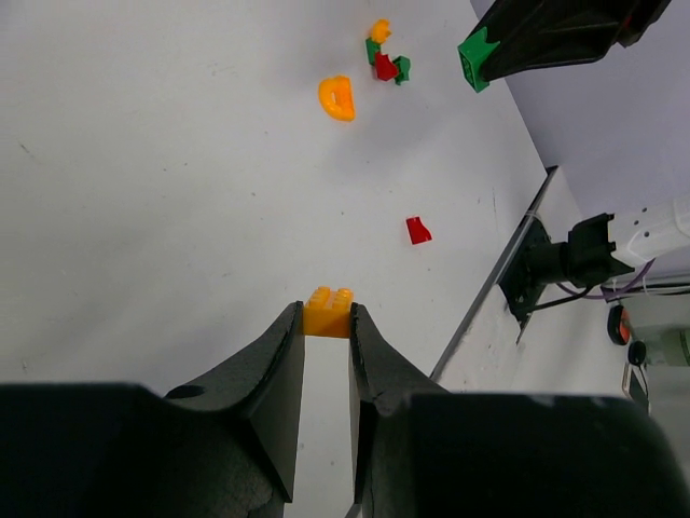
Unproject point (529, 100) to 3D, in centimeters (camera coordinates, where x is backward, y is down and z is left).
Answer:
(-79.7, -30.6, -35.5)

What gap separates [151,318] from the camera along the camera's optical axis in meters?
0.298

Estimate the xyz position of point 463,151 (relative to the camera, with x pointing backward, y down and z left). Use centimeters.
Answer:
(-61.7, -16.1, -17.5)

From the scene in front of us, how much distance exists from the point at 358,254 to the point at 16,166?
290mm

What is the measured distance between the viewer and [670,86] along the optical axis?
26.44 inches

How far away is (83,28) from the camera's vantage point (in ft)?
0.980

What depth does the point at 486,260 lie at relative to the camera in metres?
0.611

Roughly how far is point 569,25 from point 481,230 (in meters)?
0.395

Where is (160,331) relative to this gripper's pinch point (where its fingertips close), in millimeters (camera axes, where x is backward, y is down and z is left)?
(-151, 32, 125)

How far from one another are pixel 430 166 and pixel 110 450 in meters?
0.558

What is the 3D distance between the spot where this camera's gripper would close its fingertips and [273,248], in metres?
0.234

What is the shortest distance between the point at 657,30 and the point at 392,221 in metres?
0.542

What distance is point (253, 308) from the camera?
352 mm

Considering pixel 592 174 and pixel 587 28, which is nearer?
pixel 587 28

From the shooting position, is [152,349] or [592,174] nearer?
[152,349]

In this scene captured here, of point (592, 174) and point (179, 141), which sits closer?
point (179, 141)

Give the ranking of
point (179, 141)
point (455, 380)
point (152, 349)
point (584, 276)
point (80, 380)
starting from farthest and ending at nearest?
point (584, 276) > point (455, 380) > point (179, 141) > point (152, 349) > point (80, 380)

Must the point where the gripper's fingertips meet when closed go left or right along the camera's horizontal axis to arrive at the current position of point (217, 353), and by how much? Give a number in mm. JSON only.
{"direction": "left", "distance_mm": 92}

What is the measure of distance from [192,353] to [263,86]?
0.820 ft

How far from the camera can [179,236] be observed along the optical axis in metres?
0.321

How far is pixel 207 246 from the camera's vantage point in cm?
33.5

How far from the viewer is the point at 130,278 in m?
0.293

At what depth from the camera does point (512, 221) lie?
68.5 centimetres

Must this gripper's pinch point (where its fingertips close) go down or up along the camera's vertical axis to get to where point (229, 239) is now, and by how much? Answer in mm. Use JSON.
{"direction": "up", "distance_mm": 36}

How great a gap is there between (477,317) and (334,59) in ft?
1.199

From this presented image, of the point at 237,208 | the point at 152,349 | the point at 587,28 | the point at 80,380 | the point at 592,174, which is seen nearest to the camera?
the point at 587,28

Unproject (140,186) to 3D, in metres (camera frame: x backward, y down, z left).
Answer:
(-0.307, -0.055, 0.149)
